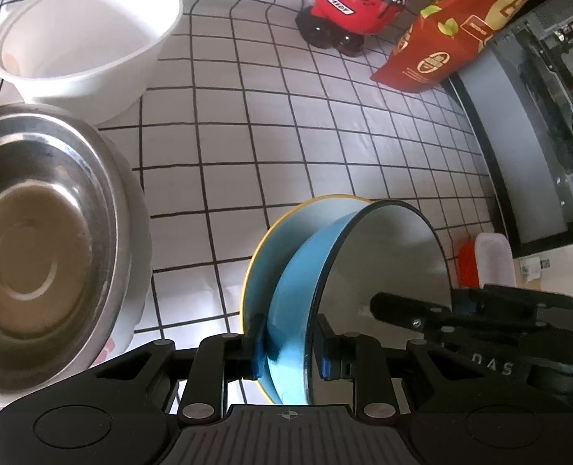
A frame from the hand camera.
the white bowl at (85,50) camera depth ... 20.1 cm.
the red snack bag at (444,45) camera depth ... 27.2 cm.
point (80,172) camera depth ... 15.0 cm.
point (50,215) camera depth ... 15.8 cm.
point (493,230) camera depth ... 40.3 cm.
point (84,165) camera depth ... 14.3 cm.
